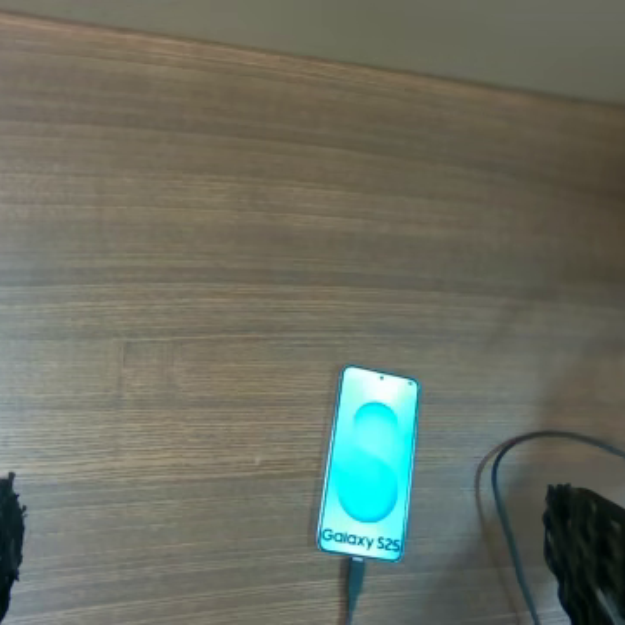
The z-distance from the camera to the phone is 45.3 cm.
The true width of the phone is 7.1 cm.
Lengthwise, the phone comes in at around 14.5 cm.
